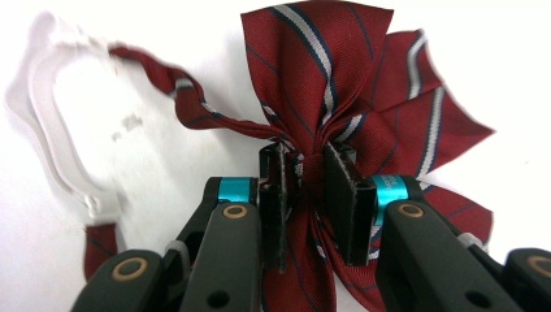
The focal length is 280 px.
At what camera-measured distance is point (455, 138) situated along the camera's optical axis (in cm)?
10.0

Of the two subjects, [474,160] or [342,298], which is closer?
[342,298]

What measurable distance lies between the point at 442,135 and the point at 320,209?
49 millimetres

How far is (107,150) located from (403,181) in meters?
0.125

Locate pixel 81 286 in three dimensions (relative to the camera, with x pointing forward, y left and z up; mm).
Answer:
(122, 85, -57)

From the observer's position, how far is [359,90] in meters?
0.084

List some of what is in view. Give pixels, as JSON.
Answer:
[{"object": "dark red striped bow tie", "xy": [325, 72]}]

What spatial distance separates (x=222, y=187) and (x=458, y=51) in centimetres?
13.6

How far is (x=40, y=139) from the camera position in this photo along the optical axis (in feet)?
0.417

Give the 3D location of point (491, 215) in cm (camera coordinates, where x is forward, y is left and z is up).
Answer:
(12.6, -9.7, -2.7)

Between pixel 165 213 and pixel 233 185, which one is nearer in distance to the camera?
pixel 233 185

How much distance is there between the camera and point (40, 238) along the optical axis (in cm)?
12.4

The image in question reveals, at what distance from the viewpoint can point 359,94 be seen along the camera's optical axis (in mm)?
92

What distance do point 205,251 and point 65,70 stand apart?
131mm

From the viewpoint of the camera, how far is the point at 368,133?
0.089m

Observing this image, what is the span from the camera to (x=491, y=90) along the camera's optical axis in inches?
5.39

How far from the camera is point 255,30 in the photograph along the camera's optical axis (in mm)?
85
